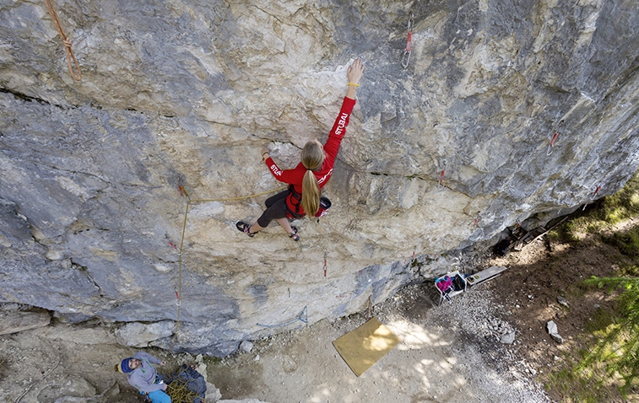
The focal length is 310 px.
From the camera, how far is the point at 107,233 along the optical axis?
12.1 ft

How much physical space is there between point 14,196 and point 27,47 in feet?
5.23

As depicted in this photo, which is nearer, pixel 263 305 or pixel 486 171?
pixel 486 171

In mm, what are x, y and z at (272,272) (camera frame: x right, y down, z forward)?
(-738, 1114, 4781)

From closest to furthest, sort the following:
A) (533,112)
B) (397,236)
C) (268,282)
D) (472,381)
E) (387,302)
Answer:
(533,112), (397,236), (268,282), (472,381), (387,302)

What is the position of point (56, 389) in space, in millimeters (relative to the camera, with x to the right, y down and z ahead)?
(-3982, 2849, 4645)

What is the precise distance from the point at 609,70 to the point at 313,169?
280cm

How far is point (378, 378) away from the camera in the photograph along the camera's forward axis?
19.4 feet

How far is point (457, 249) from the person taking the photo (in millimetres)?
7617

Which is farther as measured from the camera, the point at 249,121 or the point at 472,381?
the point at 472,381

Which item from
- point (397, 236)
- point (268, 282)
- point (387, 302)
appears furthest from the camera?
point (387, 302)

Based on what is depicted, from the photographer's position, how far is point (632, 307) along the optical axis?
4184 mm

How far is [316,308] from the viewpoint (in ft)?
20.2

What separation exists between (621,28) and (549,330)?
21.4ft

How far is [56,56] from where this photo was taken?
96.6 inches

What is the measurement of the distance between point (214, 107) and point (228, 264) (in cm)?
239

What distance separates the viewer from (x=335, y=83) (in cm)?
268

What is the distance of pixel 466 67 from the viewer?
2629 millimetres

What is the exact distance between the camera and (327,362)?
607 cm

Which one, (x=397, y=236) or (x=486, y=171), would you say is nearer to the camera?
(x=486, y=171)

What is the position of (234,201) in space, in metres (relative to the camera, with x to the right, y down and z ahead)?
(-1.01, -0.01, 3.64)

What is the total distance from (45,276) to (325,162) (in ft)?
13.0

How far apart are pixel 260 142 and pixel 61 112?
1794 mm
